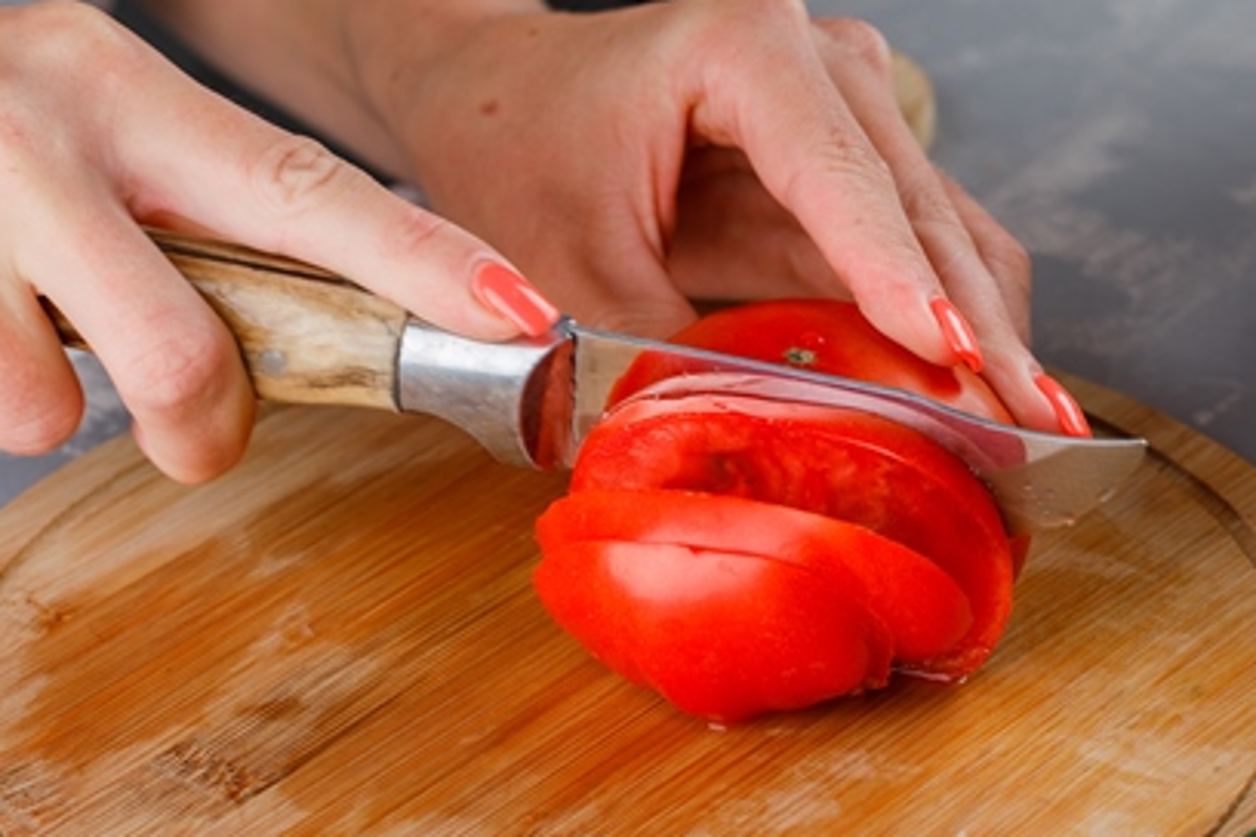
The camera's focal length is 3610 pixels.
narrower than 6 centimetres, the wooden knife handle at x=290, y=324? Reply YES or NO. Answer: YES
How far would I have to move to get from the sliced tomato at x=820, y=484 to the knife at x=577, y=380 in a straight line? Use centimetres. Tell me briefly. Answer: Just about 4.9 centimetres.
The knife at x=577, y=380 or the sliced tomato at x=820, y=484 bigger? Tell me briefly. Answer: I'd go with the knife.
